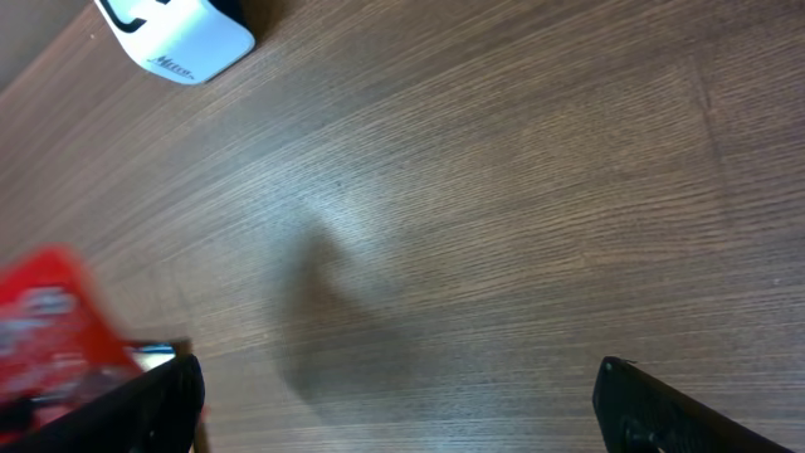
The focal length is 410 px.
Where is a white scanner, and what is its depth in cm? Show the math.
Location: (183, 37)
Edge pixels: (120, 42), (254, 42)
Size in pixels = 254 - 120 = 134 px
Physical size ≈ 9.9 cm
Depth = focal length · physical size / size in pixels = 410 · 9.9 / 134 = 30.3 cm
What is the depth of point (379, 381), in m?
0.316
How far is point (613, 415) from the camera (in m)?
0.087
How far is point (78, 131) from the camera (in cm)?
44.8
